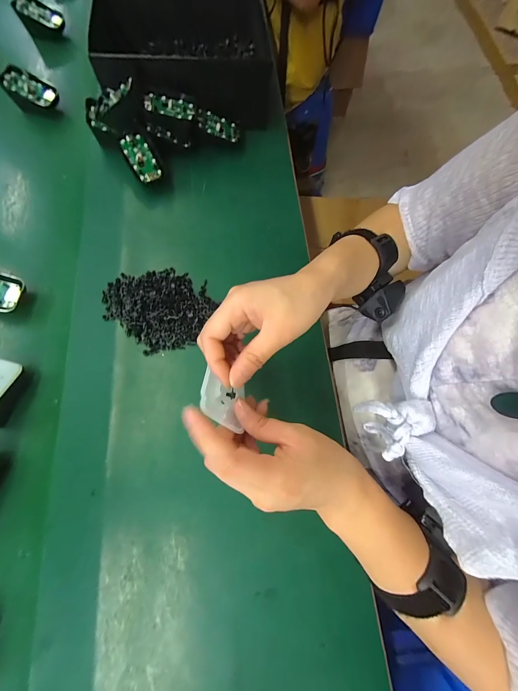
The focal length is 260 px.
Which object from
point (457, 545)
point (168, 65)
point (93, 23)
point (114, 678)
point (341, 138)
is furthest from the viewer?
point (341, 138)

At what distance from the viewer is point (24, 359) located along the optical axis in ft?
0.96

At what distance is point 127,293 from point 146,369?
0.312 feet

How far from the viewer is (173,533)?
251mm

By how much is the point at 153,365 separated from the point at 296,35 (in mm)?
930

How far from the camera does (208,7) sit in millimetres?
409

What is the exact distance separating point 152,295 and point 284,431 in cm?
21.9

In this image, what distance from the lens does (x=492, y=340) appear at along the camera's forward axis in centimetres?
17.0

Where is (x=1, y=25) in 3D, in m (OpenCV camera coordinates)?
(-0.708, -0.880, 0.722)

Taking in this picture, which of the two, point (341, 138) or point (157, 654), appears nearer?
point (157, 654)

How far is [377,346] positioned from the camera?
31.1 cm

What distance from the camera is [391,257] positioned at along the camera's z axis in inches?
10.68

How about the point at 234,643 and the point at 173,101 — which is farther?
the point at 173,101

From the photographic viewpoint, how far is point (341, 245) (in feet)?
0.84

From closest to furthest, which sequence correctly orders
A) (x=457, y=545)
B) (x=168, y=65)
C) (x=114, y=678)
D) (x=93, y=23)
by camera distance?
(x=457, y=545)
(x=114, y=678)
(x=168, y=65)
(x=93, y=23)

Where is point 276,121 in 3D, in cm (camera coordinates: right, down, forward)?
(2.7, -34.0, 39.8)

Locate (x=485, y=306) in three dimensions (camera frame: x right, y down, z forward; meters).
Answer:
(0.153, -0.026, 0.177)

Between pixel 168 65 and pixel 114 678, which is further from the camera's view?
pixel 168 65

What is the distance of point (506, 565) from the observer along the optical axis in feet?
0.51

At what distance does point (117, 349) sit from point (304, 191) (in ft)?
3.67

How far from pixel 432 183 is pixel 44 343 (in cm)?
44.2

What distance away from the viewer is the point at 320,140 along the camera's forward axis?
1019mm

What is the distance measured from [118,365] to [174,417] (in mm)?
88
